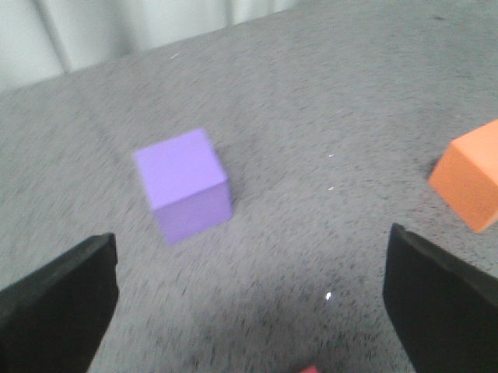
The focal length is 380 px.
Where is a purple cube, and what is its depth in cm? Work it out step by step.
Pixel: (180, 169)
Opposite edges: (168, 140), (203, 229)
Size in pixels = sqrt((203 - 168)^2 + (229 - 140)^2) = 96 px
Real size ≈ 8.4 cm
Depth = focal length * real size / size in pixels = 380 * 8.4 / 96 = 33.2 cm
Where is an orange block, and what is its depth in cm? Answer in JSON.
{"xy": [464, 178], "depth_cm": 31.1}
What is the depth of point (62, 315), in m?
0.073
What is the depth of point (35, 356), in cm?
6.6
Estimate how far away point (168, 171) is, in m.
0.307
